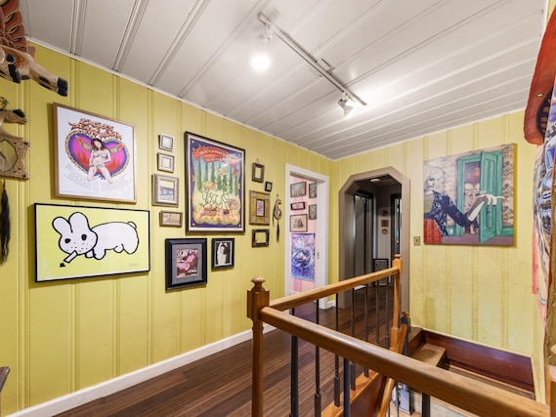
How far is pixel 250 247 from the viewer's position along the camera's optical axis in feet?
9.13

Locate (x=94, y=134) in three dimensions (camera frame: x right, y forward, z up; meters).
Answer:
(-1.37, 1.71, 0.55)

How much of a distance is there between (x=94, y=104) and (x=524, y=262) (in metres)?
4.06

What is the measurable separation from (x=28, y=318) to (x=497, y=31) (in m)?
3.39

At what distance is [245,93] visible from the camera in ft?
6.92

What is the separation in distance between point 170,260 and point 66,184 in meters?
0.94

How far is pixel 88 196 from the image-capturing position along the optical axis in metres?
1.66

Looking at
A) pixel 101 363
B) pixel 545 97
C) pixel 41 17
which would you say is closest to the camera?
pixel 545 97

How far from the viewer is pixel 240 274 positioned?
2.67 meters

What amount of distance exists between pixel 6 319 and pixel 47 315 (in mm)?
183

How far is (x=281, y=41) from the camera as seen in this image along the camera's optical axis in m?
1.51

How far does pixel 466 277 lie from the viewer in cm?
265

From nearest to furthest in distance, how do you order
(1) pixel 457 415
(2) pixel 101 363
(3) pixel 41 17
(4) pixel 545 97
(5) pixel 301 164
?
1. (4) pixel 545 97
2. (3) pixel 41 17
3. (2) pixel 101 363
4. (1) pixel 457 415
5. (5) pixel 301 164

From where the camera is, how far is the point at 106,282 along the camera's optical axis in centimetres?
175

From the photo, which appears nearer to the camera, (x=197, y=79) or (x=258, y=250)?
(x=197, y=79)

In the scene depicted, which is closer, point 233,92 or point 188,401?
point 188,401

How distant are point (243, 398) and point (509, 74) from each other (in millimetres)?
3199

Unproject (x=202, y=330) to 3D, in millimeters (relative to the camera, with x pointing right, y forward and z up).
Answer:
(-747, 2291, -1202)

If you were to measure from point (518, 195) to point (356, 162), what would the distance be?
1877 millimetres

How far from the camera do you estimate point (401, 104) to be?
7.47 feet

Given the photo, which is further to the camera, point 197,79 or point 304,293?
point 197,79

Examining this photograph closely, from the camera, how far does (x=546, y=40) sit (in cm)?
80

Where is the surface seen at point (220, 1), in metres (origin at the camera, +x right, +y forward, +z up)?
(-0.31, 1.24, 1.11)
